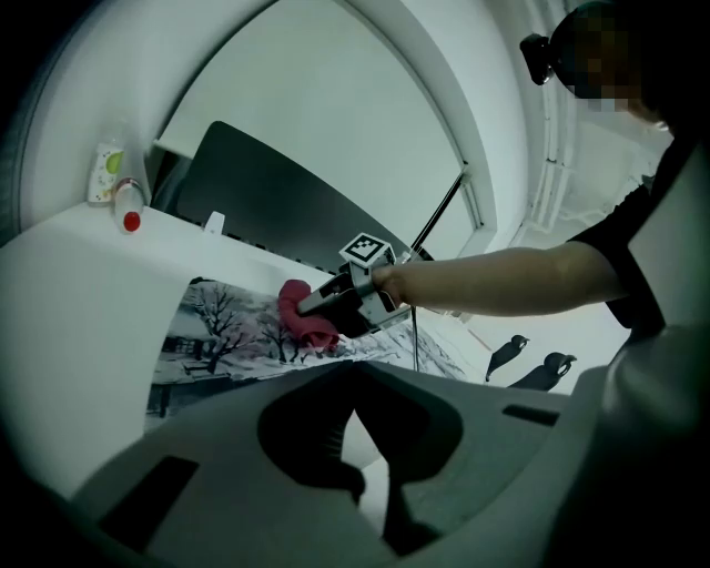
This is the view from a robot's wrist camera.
Pixel (222,358) sits 151mm from the camera.
Relative to the camera, pixel (505,229) sits at a depth of 1522mm.
From the viewpoint, pixel (287,259) is farther than pixel (259,163) by approximately 190mm.
The camera sees pixel (375,246) at a depth of 277mm.
The depth of pixel (340,292) is 269mm.
Pixel (214,226) sits 331mm from the camera.
